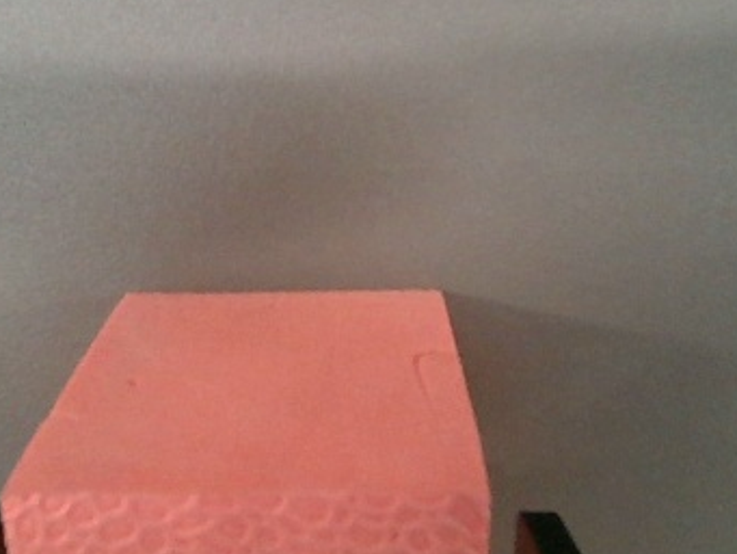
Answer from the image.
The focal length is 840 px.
### Is point (333,122) nearer the camera than the red-orange block @ (245,544), or is it the reverse?
red-orange block @ (245,544)

### Is point (70,61) nearer the camera than point (658,375), or is it the reverse?
point (70,61)

### Point (1,366) — depth in m? Digits only.
0.155

### the camera and point (591,94) less than 0.27 metres apart?
yes

